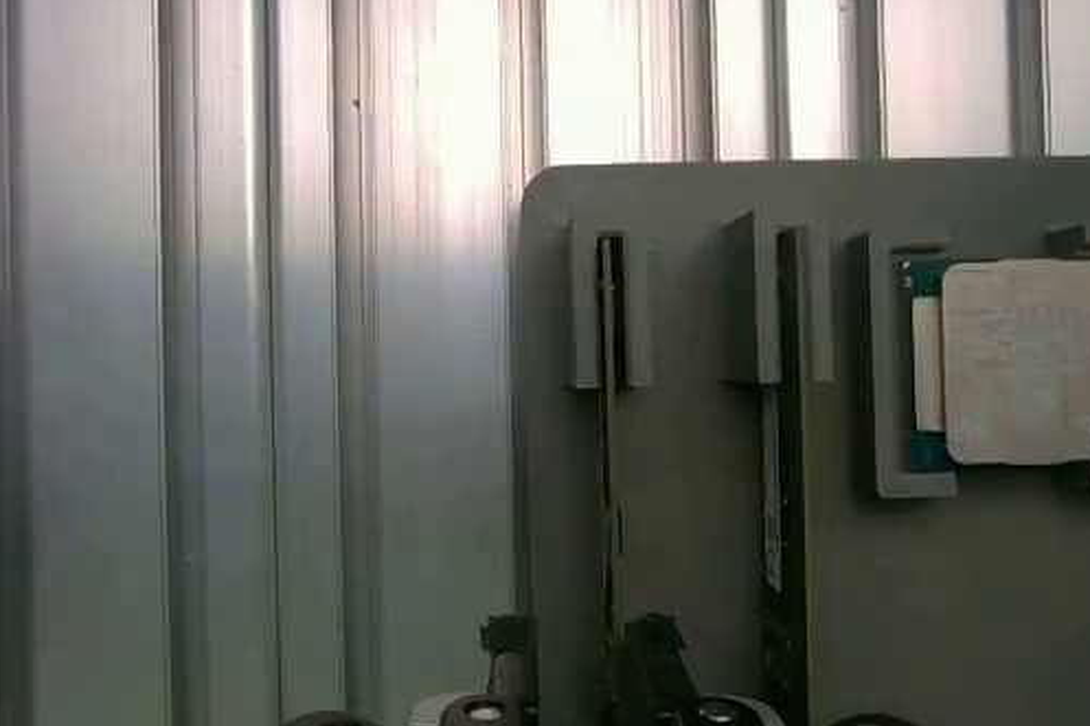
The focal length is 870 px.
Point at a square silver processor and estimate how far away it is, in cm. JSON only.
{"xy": [1038, 341], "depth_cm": 18.1}
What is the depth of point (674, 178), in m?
0.195
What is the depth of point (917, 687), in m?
0.193
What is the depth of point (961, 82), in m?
0.203
